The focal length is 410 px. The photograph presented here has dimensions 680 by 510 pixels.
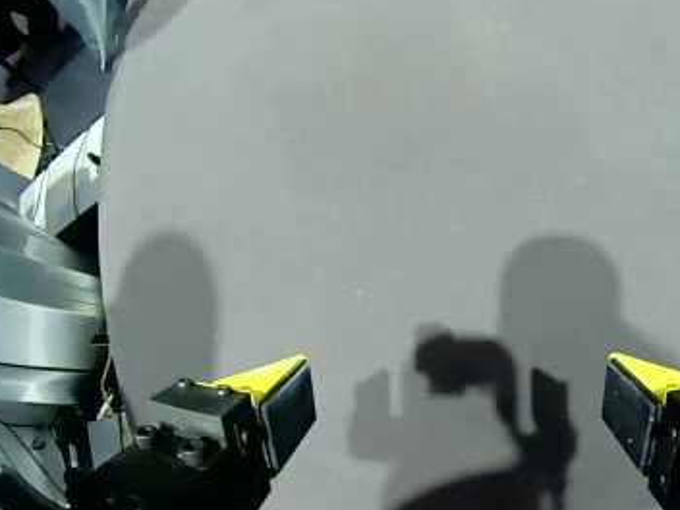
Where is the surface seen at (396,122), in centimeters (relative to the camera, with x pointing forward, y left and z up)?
(27.6, -3.8, 9.3)

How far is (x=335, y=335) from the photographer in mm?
262

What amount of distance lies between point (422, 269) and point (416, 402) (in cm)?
8.3

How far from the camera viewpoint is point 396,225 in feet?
0.857

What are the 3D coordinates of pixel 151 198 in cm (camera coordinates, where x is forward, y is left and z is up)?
(35.2, 17.9, 4.7)

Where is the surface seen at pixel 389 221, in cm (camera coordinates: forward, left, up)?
(26.4, -3.2, 2.2)

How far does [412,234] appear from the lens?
0.256 meters

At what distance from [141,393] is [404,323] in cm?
24.3

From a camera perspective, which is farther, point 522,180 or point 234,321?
point 234,321

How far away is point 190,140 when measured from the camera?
34.8 cm

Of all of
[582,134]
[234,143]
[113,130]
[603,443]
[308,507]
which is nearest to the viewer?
[603,443]

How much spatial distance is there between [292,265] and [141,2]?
0.491m

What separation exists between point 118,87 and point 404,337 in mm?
441

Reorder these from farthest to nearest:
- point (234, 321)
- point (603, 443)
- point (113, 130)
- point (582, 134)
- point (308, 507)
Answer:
point (113, 130) → point (234, 321) → point (308, 507) → point (582, 134) → point (603, 443)

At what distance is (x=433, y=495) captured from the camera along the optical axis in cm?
22.0

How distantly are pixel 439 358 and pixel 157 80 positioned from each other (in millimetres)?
396

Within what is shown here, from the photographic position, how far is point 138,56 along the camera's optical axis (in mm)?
425

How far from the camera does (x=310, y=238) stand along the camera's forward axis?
28.2cm

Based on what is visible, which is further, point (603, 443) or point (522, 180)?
point (522, 180)

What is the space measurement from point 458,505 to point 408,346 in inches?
4.25

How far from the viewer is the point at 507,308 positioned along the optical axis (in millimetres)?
226

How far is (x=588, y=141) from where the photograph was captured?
0.224 meters
